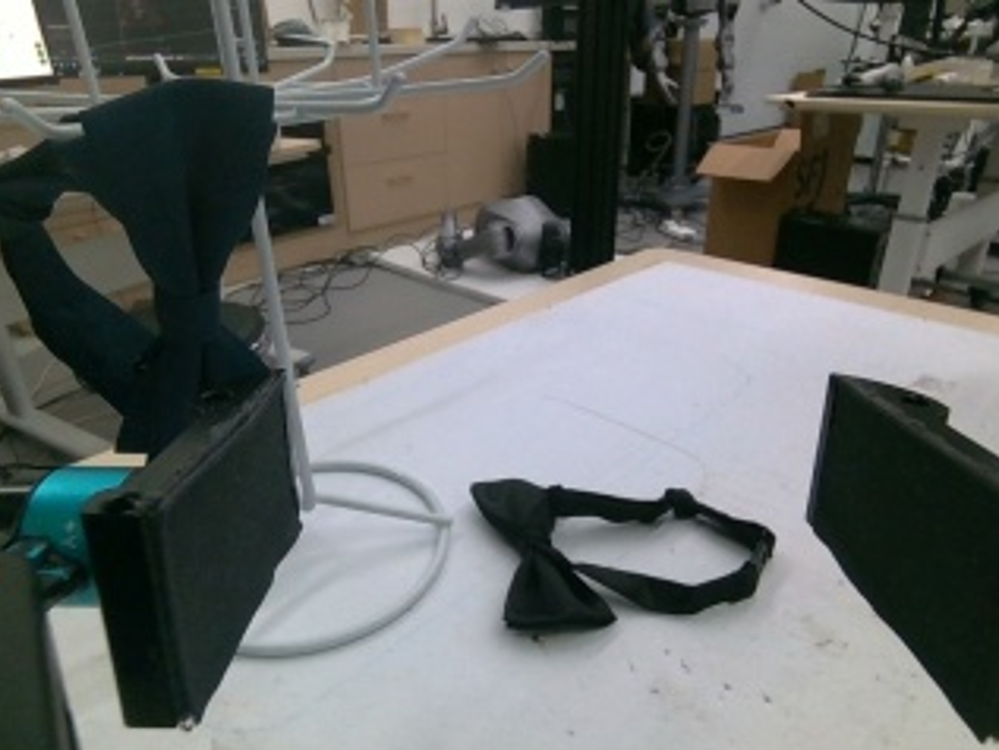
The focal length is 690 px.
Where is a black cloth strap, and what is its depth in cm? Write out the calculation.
Position in the image: (553, 603)
Opposite edges: (521, 554), (770, 554)
Apparent size = 770 − 521 = 249 px
Physical size ≈ 11.0 cm
Distance = focal length × physical size / apparent size = 690 × 11.0 / 249 = 30.5 cm
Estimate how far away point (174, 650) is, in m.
0.067
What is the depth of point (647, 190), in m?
3.632
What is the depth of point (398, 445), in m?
0.415
